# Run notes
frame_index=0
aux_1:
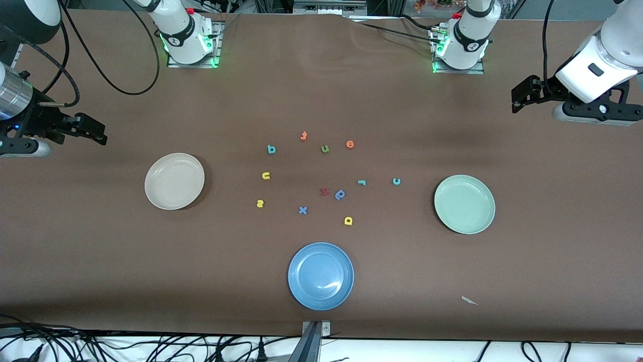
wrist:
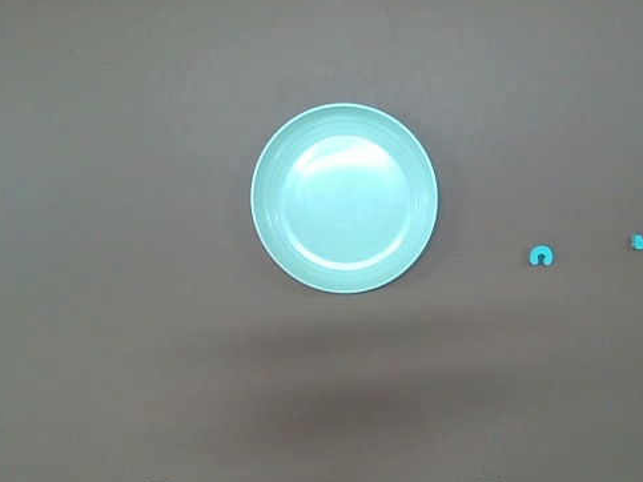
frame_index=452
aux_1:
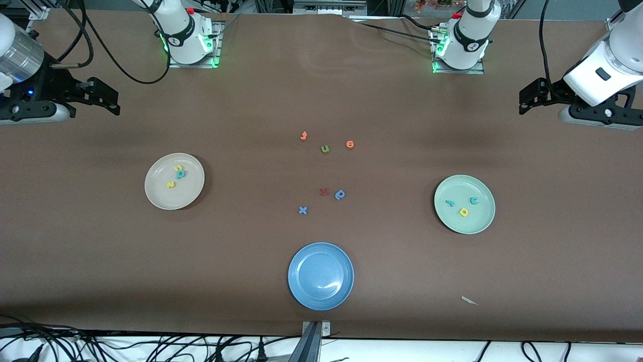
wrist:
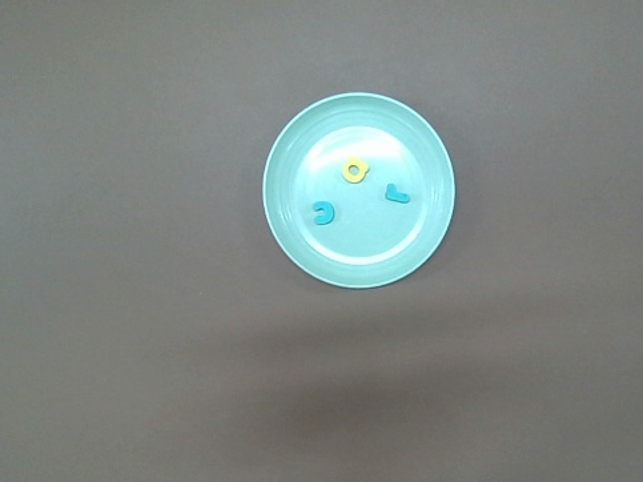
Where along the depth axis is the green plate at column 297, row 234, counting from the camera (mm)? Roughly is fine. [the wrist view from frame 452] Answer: 551
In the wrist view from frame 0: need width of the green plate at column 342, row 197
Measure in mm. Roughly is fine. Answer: 199
